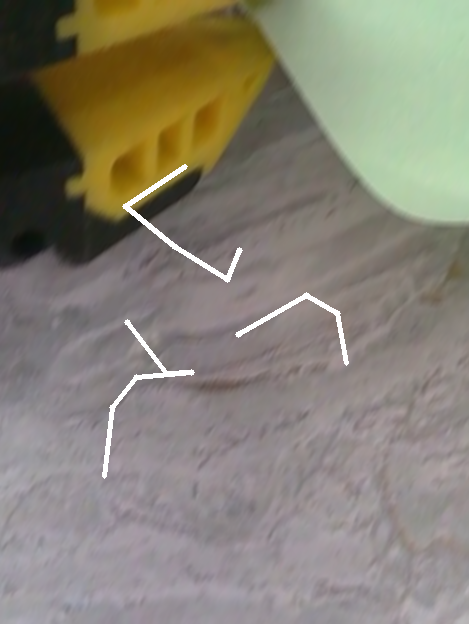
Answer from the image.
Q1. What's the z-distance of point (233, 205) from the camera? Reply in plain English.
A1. The camera is 18.4 cm from point (233, 205).

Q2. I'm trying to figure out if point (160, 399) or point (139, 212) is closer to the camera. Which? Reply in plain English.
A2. I'd say point (139, 212).

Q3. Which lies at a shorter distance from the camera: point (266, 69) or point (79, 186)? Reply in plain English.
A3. Point (79, 186) sits closer.

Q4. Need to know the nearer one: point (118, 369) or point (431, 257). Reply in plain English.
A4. It looks like point (431, 257) is nearer.

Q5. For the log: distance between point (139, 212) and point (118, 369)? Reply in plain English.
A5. Estimated: 6.4 cm.

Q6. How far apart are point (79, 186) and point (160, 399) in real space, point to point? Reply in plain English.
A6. Around 7.6 cm, point to point.

